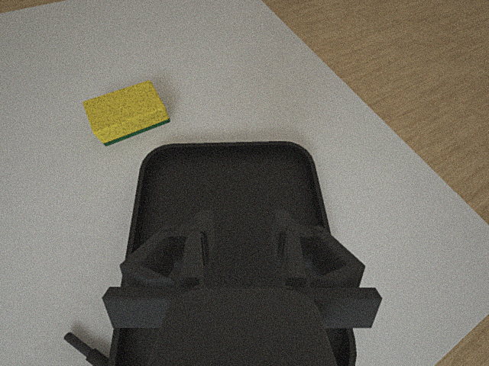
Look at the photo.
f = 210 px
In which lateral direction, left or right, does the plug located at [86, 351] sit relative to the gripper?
left

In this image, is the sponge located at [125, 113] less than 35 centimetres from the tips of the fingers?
Yep.

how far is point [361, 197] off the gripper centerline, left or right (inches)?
6.0 to the right

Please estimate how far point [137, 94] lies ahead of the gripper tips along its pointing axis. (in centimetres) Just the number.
19.9

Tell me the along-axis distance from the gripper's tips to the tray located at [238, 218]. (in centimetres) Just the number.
9.7

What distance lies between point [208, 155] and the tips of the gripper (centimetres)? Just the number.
16.8

